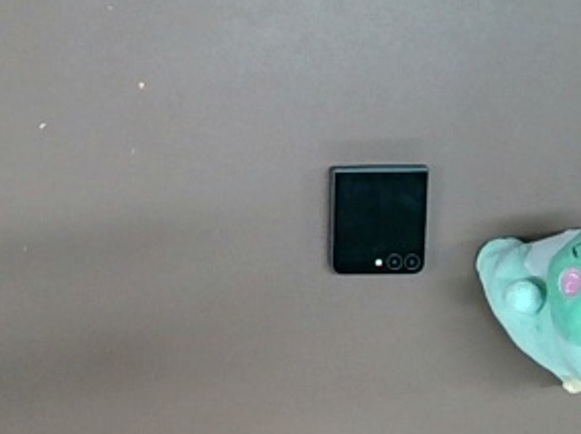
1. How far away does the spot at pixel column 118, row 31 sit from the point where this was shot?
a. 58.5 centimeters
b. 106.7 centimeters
a
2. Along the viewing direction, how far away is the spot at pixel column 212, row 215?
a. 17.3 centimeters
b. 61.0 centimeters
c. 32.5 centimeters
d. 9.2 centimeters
b
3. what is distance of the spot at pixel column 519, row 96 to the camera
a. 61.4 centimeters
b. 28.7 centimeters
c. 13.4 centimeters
a
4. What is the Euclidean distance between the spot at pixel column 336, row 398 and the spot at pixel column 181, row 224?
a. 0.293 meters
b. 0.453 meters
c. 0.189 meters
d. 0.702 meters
c
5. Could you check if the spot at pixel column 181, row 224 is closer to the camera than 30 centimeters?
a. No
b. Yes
a
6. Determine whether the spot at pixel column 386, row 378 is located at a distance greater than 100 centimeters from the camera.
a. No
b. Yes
a
